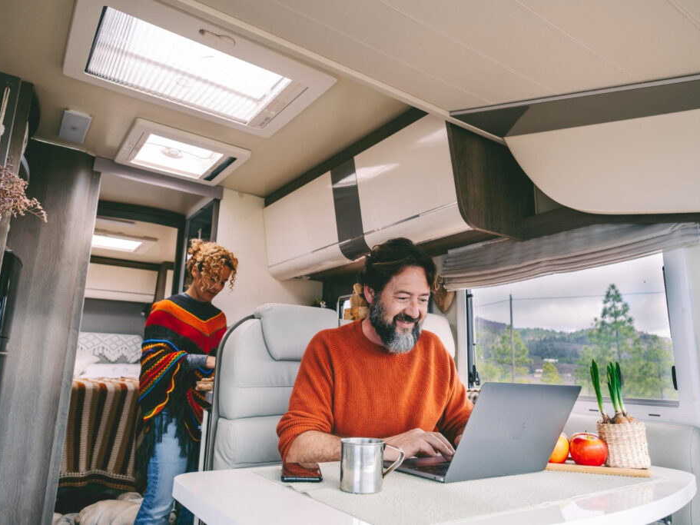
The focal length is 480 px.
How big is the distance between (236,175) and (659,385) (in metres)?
2.79

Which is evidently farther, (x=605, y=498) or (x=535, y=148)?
(x=535, y=148)

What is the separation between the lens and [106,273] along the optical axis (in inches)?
227

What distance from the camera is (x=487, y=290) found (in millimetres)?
2853

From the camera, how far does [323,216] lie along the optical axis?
312cm

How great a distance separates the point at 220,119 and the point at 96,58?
62 cm

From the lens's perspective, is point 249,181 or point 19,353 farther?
point 249,181

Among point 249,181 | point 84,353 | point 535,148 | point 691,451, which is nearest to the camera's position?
point 691,451

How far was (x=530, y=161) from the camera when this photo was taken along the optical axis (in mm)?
2113

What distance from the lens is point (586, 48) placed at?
1.47m

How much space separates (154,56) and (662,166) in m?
2.07

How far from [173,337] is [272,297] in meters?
1.42

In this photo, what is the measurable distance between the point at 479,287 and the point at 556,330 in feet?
1.73

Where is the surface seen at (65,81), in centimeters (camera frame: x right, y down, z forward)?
(-138, -88, 237)

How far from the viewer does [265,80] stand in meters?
2.24

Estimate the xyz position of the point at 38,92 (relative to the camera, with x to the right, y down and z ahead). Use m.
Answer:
(-1.58, -0.86, 2.48)

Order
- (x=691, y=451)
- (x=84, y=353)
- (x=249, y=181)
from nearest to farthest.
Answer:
(x=691, y=451), (x=249, y=181), (x=84, y=353)

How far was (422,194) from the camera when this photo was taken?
2373 millimetres

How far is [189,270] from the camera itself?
2.62 m

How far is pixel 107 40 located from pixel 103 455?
266 cm

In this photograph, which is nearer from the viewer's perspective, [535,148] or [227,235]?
[535,148]

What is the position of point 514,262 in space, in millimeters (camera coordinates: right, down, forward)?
(863, 0, 2499)

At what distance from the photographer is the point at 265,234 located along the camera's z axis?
381 cm
